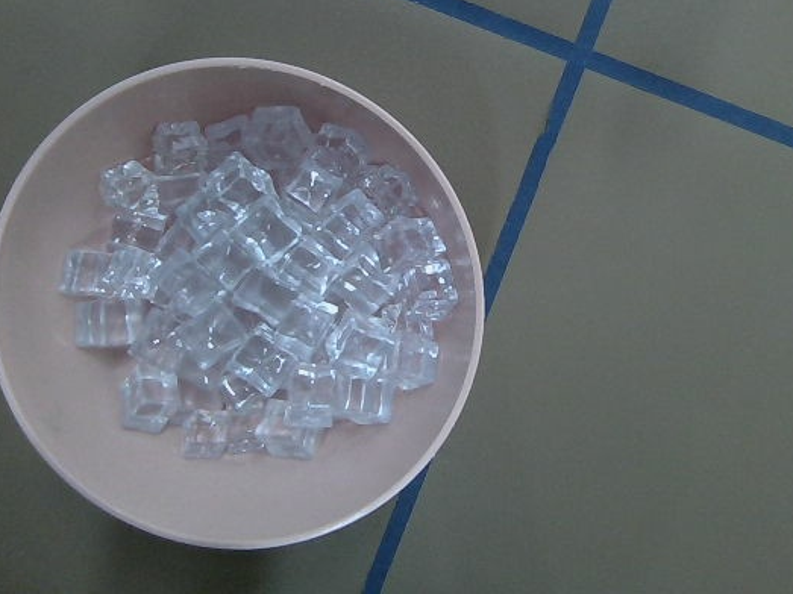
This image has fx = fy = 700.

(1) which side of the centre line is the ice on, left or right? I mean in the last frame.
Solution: Left.
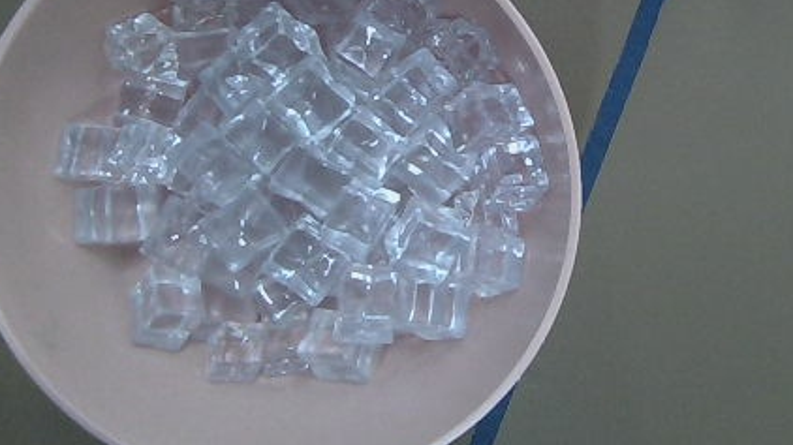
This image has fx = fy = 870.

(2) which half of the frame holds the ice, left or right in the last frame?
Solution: Left.
